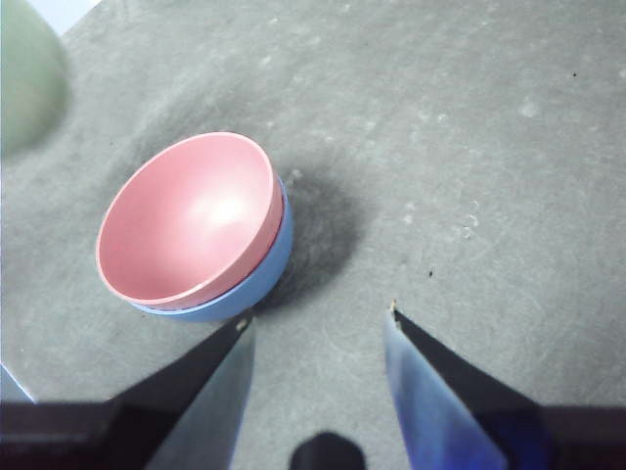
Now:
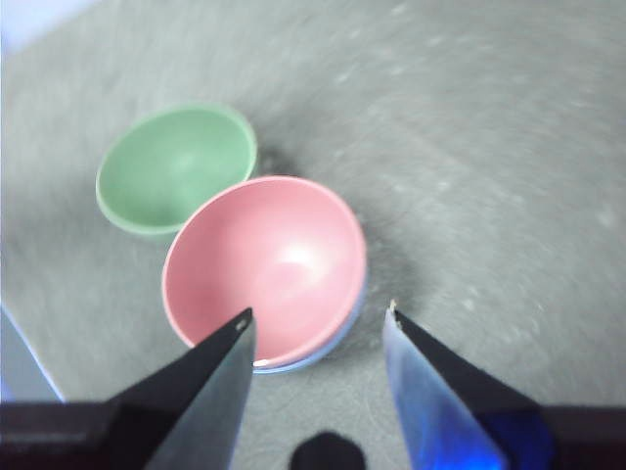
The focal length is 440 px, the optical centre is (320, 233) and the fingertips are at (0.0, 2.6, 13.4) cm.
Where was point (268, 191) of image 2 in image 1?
[192, 152]
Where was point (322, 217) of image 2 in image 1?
[243, 165]
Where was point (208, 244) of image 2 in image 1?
[144, 216]
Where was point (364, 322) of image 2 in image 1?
[312, 261]
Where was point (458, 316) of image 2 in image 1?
[399, 232]
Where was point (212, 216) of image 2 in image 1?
[142, 188]
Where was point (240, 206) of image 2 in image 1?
[168, 173]
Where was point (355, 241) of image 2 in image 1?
[271, 177]
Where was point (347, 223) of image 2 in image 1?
[265, 164]
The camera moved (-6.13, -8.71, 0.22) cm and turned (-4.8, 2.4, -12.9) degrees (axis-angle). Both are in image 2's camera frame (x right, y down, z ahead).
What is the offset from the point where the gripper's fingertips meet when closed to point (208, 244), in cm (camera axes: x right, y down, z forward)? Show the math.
In image 1: (144, 216)
Lens distortion: small
Without the rotation = (144, 216) rotated by (4.8, -2.4, 12.9) degrees = (133, 136)
Shift in y = 136 - 244 = -108 px
Pixels from centre = 136 - 233 = -97 px
Depth = (focal length · move down - pixels from centre · move ahead) / shift = (440 · (-8.71) - (-97) · 0.22) / (-108) = (-3832.4 - (-21.34)) / (-108) = -3811.06 / (-108) = 35.3 cm
Right of the camera = (x - centre x) · depth / focal length = (208 - 320) · 35.3 / 440 = -9.0 cm
Down from the camera = (y - centre y) · depth / focal length = (244 - 233) · 35.3 / 440 = 0.9 cm
From the fingertips = (right, down, depth) - fingertips = (-9.0, 0.9, 35.3) - (0.0, 2.6, 13.4) = (-9.0, -1.7, 21.9) cm
If I closed now, would that point be between the fingertips? no
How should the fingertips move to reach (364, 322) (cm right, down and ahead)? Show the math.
In image 1: (312, 261)
Lens distortion: small
Without the rotation = (312, 261) rotated by (4.8, -2.4, 12.9) degrees = (292, 220)
Shift in y = 220 - 322 = -102 px
Pixels from centre = 220 - 233 = -13 px
Depth = (focal length · move down - pixels from centre · move ahead) / shift = (440 · (-8.71) - (-13) · 0.22) / (-102) = (-3832.4 - (-2.86)) / (-102) = -3829.54 / (-102) = 37.5 cm
Right of the camera = (x - centre x) · depth / focal length = (364 - 320) · 37.5 / 440 = 3.8 cm
Down from the camera = (y - centre y) · depth / focal length = (322 - 233) · 37.5 / 440 = 7.6 cm
From the fingertips = (right, down, depth) - fingertips = (3.8, 7.6, 37.5) - (0.0, 2.6, 13.4) = (3.8, 5.0, 24.1) cm
If I closed now, would that point be between the fingertips? no
